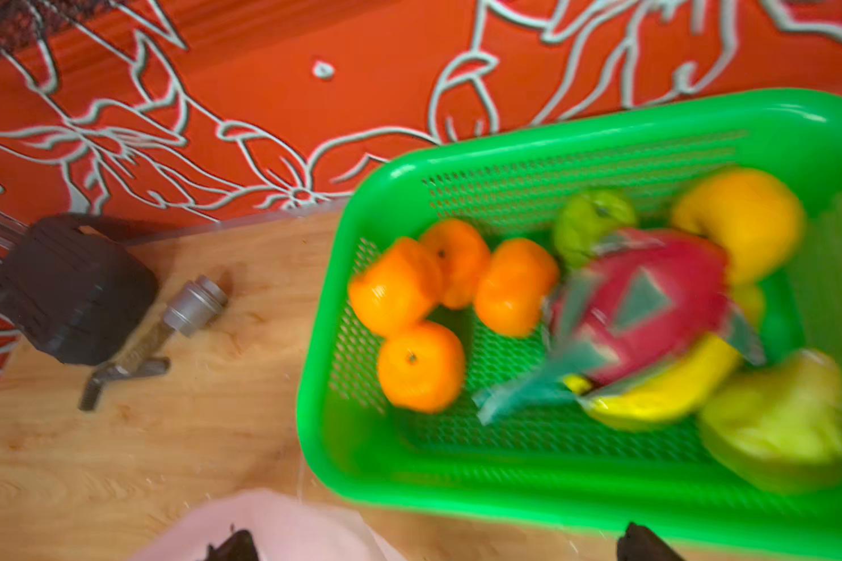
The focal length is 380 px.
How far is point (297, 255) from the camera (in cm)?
47.1
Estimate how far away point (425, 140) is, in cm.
42.7
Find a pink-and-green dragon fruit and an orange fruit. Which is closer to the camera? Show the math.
Pink-and-green dragon fruit: at (633, 308), depth ≈ 22.6 cm
Orange fruit: at (421, 355), depth ≈ 30.8 cm
Compare the depths: 22.6 < 30.8
Closer to the camera: pink-and-green dragon fruit
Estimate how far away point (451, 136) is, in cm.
42.0
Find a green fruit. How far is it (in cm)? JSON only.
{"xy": [599, 211], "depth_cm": 29.4}
